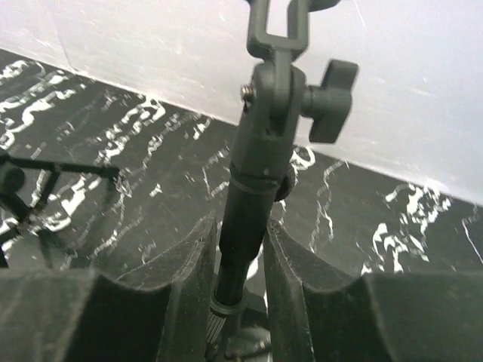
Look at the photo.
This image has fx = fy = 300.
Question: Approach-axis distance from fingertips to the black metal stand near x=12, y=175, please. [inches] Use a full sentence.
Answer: The gripper's remaining advance to be level with the black metal stand near x=12, y=175 is 2.5 in.

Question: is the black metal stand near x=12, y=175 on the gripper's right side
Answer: Nope.

